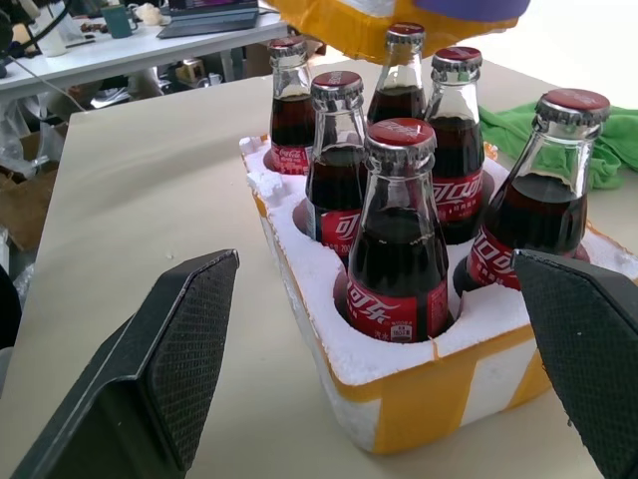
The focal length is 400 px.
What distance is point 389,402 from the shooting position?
174mm

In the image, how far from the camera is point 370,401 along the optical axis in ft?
0.550

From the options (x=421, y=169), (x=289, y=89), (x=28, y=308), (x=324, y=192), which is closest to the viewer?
(x=421, y=169)

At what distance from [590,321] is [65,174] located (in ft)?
2.079

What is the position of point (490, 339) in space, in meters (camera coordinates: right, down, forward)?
(0.075, 0.043, 0.170)

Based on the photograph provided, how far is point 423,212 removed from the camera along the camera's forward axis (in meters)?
0.158

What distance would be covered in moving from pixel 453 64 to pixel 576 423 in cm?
19.6

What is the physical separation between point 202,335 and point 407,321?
11.8cm

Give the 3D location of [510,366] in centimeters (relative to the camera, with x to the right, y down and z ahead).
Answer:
(9.5, 6.2, 19.1)

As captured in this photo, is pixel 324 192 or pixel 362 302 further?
pixel 324 192

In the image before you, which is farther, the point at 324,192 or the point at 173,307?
the point at 324,192

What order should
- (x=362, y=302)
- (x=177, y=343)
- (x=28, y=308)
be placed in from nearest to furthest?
1. (x=177, y=343)
2. (x=362, y=302)
3. (x=28, y=308)

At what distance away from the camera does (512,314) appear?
17.7 cm

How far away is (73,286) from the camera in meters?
0.371

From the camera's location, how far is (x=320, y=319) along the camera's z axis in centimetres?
18.8

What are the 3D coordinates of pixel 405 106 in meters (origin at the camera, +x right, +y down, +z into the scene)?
(0.054, -0.081, 0.238)

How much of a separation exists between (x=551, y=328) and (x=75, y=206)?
53.2cm

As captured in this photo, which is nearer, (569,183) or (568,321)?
(568,321)

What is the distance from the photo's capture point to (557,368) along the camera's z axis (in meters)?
0.083

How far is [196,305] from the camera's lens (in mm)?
75

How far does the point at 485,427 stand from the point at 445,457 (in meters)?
0.032

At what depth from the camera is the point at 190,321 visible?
0.235 ft

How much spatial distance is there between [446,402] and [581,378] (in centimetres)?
13.1
